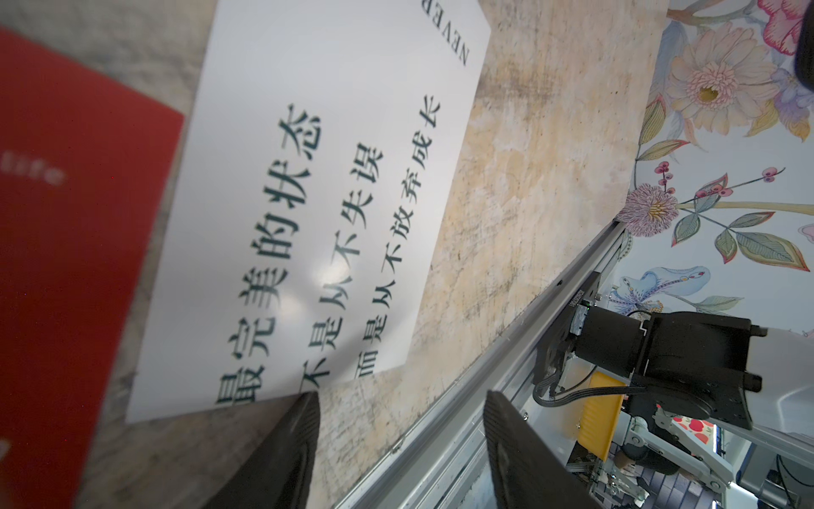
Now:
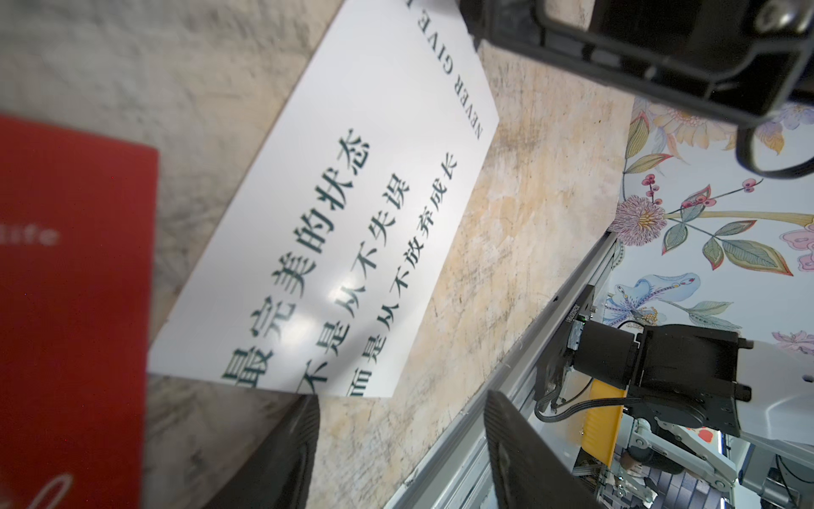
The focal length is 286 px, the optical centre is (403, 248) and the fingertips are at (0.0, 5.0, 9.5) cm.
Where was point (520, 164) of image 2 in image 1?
[531, 117]
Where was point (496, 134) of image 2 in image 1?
[502, 69]
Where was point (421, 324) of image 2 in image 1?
[423, 289]
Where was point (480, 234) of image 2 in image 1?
[484, 186]
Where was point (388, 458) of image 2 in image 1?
[372, 419]
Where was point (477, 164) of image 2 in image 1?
[466, 97]
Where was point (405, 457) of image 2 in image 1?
[391, 422]
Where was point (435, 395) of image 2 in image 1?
[427, 359]
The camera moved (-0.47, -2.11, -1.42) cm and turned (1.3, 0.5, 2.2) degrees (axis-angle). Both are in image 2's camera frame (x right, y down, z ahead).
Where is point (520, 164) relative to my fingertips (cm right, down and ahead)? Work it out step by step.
In image 1: (531, 117)
Lens distortion: small
With the camera's turn undone = (531, 117) rotated by (-1.3, -0.5, -2.2) degrees = (522, 121)
Parallax in y = 121 - 164 = -43 px
Pixels from centre = 121 - 248 = -127 px
Depth = (focal length * move down - pixels from centre * move ahead) / parallax = (286 * (-2.11) - (-127) * (-1.42)) / (-43) = (-603.46 - 180.34) / (-43) = -783.8 / (-43) = 18.2 cm
Right of the camera ≈ 7.5 cm
Down from the camera ≈ -5.0 cm
From the fingertips = (right, down, depth) - fingertips = (7.5, -5.0, 18.2) - (0.0, 5.0, 9.5) = (7.5, -10.0, 8.7) cm
Between the fingers? no
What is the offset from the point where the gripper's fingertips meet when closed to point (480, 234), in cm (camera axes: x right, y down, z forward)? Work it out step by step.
In image 1: (484, 186)
Lens distortion: small
With the camera's turn undone = (484, 186) rotated by (-1.3, -0.5, -2.2) degrees = (479, 190)
Parallax in y = 190 - 234 = -44 px
Pixels from centre = 190 - 248 = -58 px
Depth = (focal length * move down - pixels from centre * move ahead) / parallax = (286 * (-2.11) - (-58) * (-1.42)) / (-44) = (-603.46 - 82.36) / (-44) = -685.82 / (-44) = 15.6 cm
Right of the camera = (x - centre x) * depth / focal length = (480 - 403) * 15.6 / 286 = 4.2 cm
Down from the camera = (y - centre y) * depth / focal length = (234 - 248) * 15.6 / 286 = -0.8 cm
From the fingertips = (right, down, depth) - fingertips = (4.2, -0.8, 15.6) - (0.0, 5.0, 9.5) = (4.2, -5.8, 6.1) cm
Between the fingers? no
